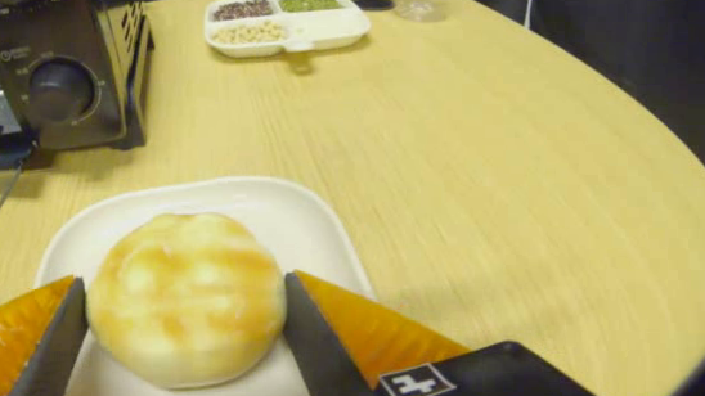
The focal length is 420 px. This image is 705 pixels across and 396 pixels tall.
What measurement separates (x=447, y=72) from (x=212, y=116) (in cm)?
19.6

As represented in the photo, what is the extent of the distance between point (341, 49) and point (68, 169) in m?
0.257

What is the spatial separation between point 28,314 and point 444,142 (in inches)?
9.60

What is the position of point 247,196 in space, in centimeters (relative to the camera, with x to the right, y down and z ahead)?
(-5.6, -0.1, 21.8)

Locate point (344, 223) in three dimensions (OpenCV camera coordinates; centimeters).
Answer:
(-0.4, 1.4, 21.2)

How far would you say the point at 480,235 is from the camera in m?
0.210

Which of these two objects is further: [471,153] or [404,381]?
[471,153]

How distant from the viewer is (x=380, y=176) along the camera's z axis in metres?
0.239

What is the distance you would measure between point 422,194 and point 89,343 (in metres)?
0.181

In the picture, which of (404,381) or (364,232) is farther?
(364,232)

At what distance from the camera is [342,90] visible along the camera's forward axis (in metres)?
0.302

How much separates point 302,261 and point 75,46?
0.572 ft

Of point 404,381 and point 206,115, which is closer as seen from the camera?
point 404,381

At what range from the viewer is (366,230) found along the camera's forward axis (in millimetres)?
210

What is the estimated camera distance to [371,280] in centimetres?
18.8

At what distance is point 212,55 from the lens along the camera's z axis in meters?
0.340

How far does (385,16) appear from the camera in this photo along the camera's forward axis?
0.413 m

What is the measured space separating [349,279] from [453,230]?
0.065 metres

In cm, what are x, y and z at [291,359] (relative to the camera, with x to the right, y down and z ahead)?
(-1.7, 6.9, 14.6)

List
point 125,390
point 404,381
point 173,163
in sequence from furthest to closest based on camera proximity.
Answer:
point 173,163 → point 125,390 → point 404,381

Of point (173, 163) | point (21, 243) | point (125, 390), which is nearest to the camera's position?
point (125, 390)

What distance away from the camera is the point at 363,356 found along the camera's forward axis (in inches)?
4.15

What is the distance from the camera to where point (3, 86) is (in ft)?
0.535
